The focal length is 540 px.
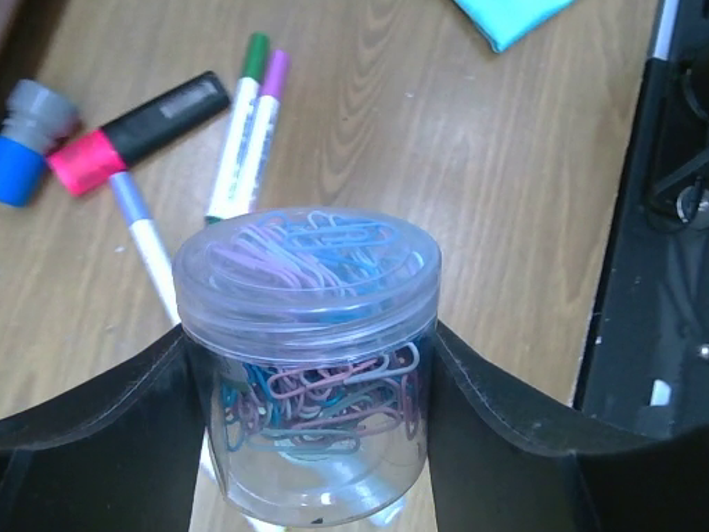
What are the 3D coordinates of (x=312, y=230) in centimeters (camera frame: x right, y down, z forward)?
(-1.0, -0.8, 12.9)

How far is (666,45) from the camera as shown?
1.267ft

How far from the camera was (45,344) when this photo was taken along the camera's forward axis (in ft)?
0.964

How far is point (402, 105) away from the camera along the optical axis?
34.7 cm

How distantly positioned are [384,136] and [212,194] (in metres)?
0.113

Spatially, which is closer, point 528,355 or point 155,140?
point 155,140

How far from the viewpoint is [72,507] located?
6.7cm

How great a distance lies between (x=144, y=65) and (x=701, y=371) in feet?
1.342

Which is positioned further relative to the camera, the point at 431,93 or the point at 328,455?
the point at 431,93

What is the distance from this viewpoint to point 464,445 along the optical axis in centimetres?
9.0

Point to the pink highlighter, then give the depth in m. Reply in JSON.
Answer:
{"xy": [136, 128], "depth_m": 0.299}

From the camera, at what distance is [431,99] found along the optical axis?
1.151ft

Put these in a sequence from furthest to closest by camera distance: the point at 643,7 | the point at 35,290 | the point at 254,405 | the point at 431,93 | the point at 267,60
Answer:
1. the point at 643,7
2. the point at 431,93
3. the point at 267,60
4. the point at 35,290
5. the point at 254,405

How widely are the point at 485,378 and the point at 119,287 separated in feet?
0.851

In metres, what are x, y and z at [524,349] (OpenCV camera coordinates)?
(0.107, 0.053, 0.346)

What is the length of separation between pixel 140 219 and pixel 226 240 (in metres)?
0.199

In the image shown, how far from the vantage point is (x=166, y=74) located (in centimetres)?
32.0

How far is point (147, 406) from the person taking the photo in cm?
9.1
